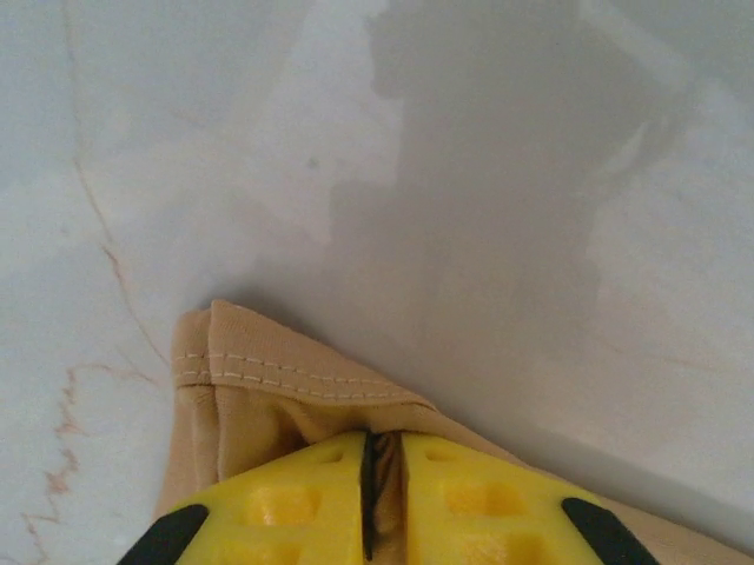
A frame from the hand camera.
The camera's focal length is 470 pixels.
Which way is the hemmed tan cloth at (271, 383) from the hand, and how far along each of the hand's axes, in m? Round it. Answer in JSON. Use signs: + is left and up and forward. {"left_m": 0.02, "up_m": 0.02, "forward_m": 0.00}
